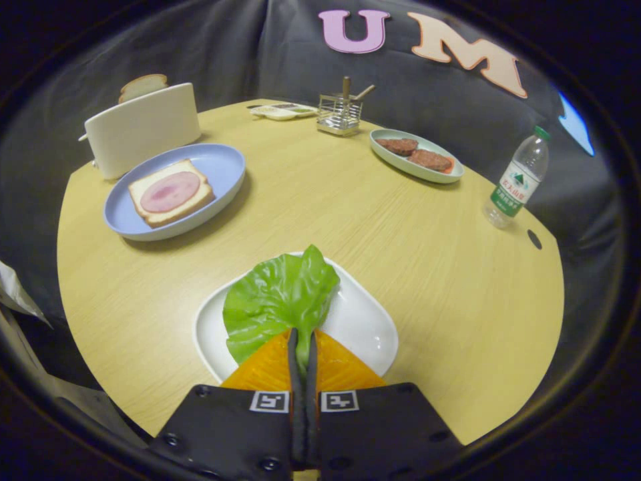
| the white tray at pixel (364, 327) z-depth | 17.4 cm |
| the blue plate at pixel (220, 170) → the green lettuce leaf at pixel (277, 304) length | 23.8 cm |
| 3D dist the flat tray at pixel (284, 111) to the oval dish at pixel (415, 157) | 38.0 cm |
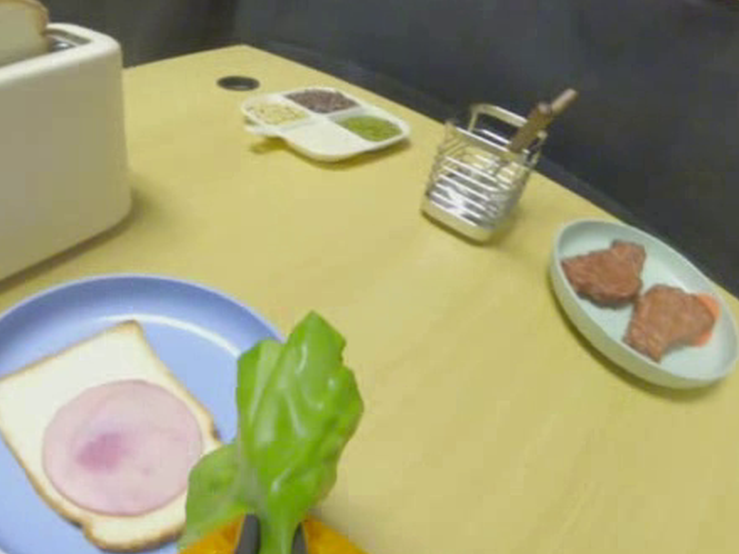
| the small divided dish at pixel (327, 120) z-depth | 58.6 cm |
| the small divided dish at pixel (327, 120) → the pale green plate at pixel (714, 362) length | 47.9 cm |
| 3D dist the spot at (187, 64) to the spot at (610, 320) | 66.4 cm |
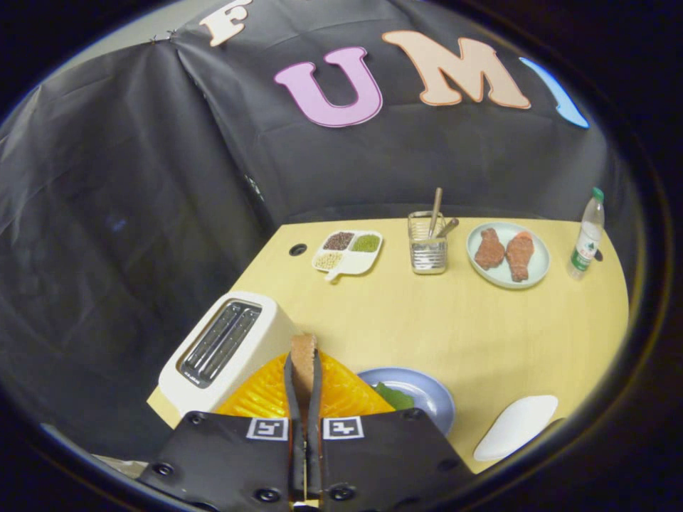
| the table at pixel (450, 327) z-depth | 35.4 cm |
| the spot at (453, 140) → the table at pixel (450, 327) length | 53.8 cm |
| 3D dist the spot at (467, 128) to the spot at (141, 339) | 116.2 cm |
